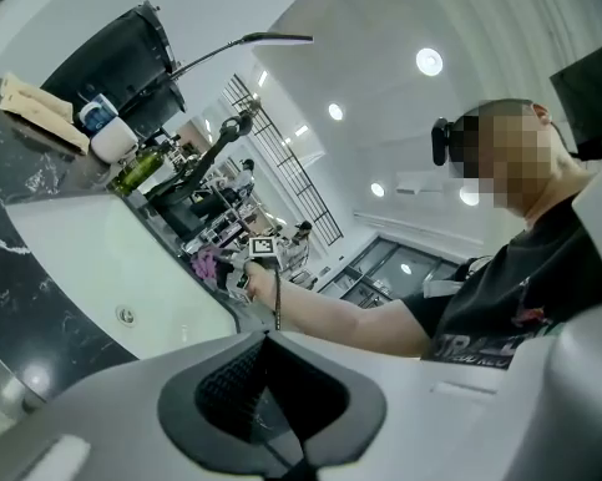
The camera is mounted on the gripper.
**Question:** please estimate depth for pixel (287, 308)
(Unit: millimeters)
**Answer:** 383 millimeters.

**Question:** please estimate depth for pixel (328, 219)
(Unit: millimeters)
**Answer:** 6971 millimeters.

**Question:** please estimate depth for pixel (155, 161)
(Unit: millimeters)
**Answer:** 344 millimeters.

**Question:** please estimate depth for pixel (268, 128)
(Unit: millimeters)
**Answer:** 5406 millimeters.

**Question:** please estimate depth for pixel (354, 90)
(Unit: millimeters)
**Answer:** 4038 millimeters.

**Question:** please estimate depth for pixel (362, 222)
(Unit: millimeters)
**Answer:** 7182 millimeters.

